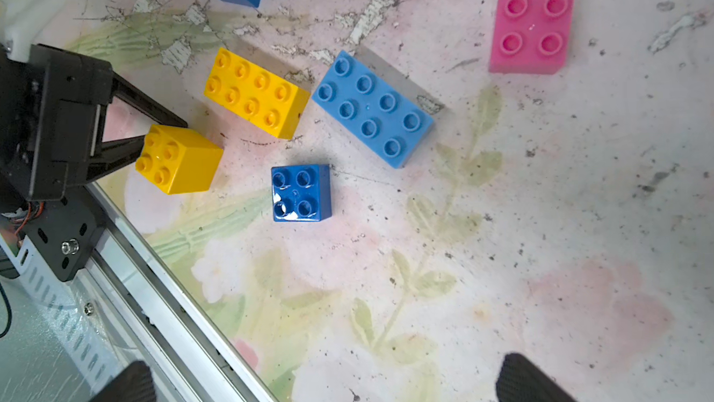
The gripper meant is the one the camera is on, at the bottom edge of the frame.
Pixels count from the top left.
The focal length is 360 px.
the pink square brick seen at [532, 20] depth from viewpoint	0.169 meters
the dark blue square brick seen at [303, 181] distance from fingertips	0.127 meters
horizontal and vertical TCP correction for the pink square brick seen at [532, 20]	0.097 meters right, 0.072 meters up
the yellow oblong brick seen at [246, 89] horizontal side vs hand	left
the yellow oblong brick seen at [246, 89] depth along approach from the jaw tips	0.161 meters
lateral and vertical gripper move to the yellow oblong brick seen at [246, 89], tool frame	0.049 meters left, 0.030 meters up
